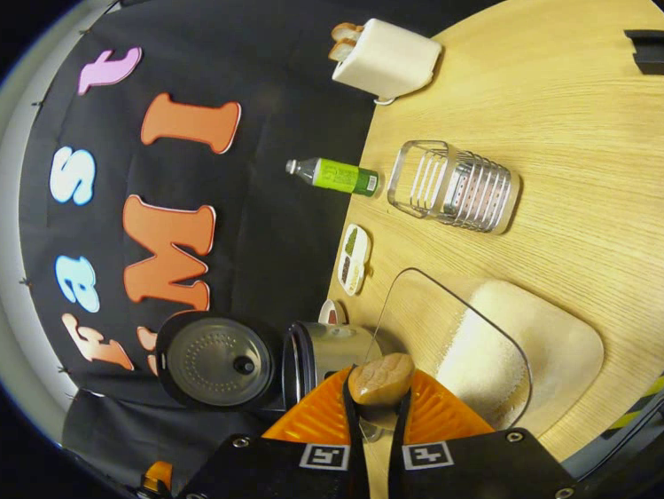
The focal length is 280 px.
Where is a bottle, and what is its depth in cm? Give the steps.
Pixel: (324, 173)
Endpoints: (285, 165), (378, 183)
Size in the image = √((378 − 285)² + (183 − 165)²) = 95 px
True size ≈ 19.3 cm
Distance = focal length × true size / size in the image = 280 × 19.3 / 95 = 56.9 cm
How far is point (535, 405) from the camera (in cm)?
17.0
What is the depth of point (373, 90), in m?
0.525
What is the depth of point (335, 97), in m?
0.707
